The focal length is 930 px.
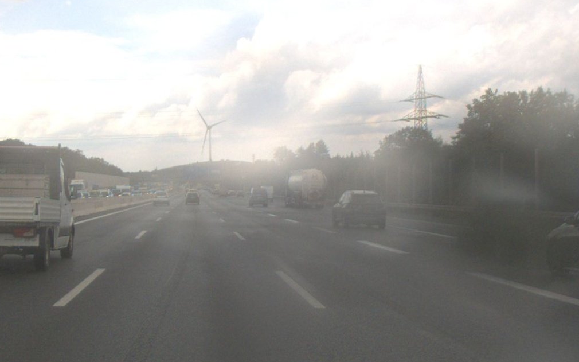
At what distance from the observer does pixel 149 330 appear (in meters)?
10.00

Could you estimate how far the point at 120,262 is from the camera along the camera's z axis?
63.0 feet

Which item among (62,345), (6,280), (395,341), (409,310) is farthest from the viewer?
(6,280)

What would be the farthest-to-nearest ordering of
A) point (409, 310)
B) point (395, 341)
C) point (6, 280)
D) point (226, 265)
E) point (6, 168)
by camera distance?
point (226, 265), point (6, 168), point (6, 280), point (409, 310), point (395, 341)

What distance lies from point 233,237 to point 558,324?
65.4 ft

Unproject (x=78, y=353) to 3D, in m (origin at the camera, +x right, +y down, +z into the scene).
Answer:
(-1.94, 1.51, 8.38)

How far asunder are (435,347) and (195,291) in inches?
221

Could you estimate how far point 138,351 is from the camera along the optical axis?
8.61m

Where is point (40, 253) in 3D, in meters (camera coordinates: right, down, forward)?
(-4.68, 1.30, 17.15)

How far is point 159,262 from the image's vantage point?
19.6 meters

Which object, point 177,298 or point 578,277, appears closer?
point 177,298

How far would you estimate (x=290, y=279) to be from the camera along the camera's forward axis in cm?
1612

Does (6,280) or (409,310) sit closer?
(409,310)

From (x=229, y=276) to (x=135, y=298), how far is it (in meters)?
3.97

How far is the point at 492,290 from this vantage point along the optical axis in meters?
14.6

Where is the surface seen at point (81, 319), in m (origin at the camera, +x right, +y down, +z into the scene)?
(-2.43, 1.54, 10.64)

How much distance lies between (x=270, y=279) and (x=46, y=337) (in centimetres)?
725

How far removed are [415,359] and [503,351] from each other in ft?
3.92

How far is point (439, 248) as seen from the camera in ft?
84.5

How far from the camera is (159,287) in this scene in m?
14.5

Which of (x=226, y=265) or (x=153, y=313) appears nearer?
(x=153, y=313)

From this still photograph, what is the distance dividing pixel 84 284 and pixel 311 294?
12.1ft

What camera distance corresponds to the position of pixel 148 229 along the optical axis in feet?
117
